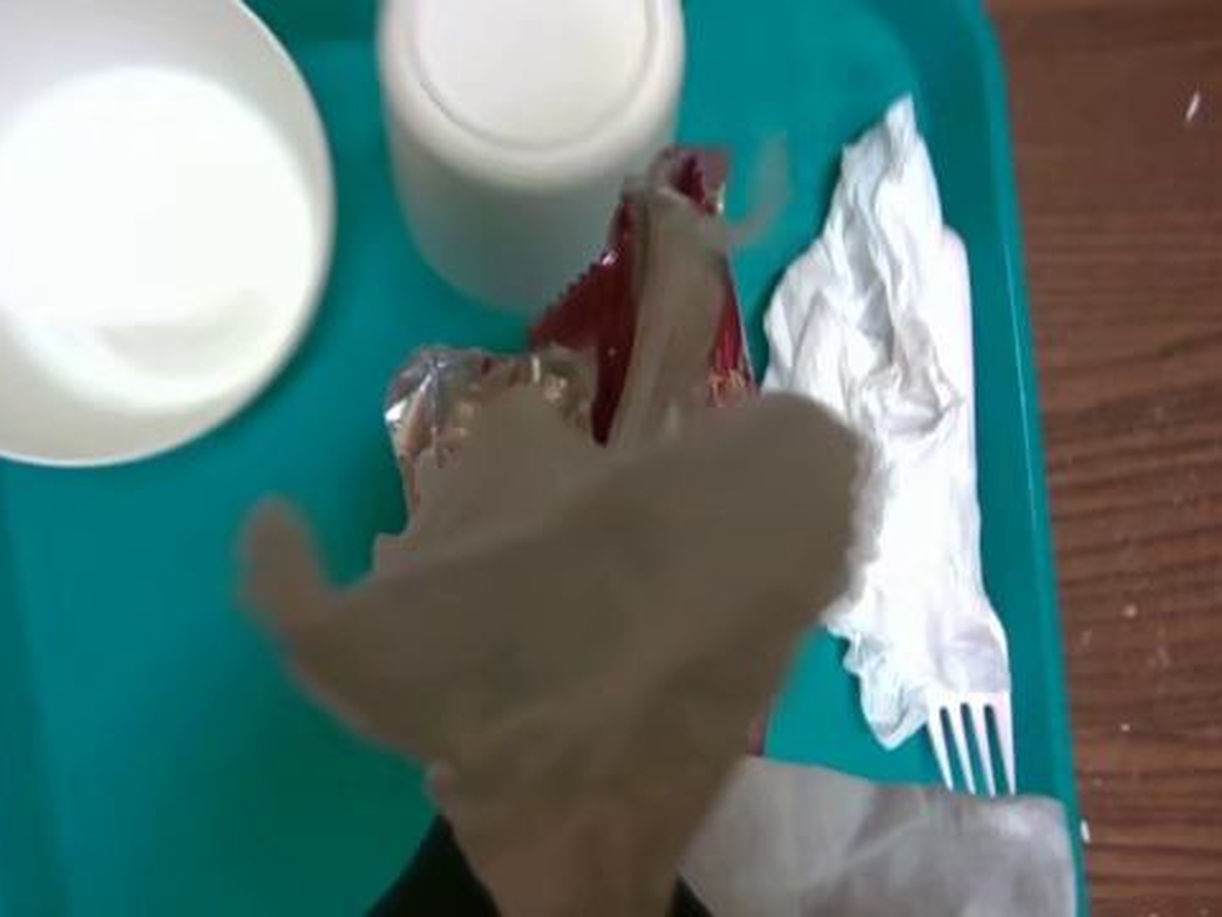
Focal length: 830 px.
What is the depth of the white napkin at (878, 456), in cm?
22.8
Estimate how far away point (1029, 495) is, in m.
0.223
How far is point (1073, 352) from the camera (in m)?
0.240
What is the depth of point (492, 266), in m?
0.199
